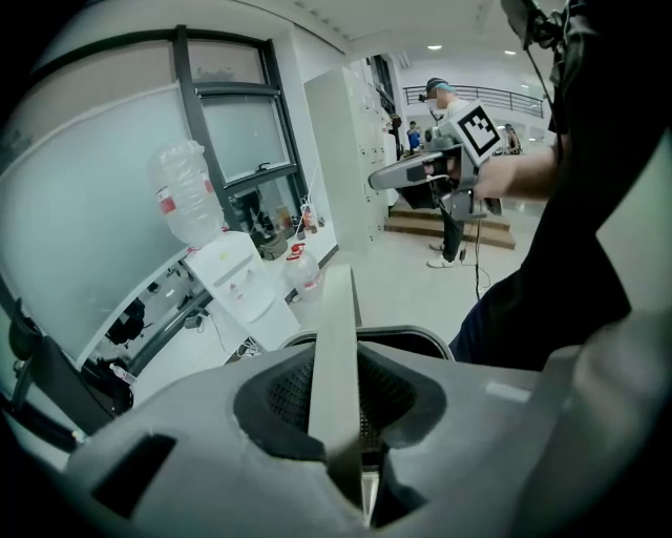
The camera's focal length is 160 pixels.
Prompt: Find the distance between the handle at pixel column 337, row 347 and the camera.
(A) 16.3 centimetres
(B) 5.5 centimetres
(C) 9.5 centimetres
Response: (C) 9.5 centimetres

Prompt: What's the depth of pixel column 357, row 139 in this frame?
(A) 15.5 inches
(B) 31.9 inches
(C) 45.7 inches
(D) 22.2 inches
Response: (C) 45.7 inches

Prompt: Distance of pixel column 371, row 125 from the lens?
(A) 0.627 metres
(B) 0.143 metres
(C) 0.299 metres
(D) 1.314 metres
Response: (D) 1.314 metres

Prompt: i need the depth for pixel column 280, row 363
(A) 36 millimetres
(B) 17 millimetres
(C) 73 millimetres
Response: (C) 73 millimetres

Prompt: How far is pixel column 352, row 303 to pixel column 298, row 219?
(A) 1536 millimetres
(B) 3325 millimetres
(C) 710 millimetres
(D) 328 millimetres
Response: (A) 1536 millimetres

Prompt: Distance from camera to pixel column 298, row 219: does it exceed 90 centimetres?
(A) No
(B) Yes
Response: (B) Yes

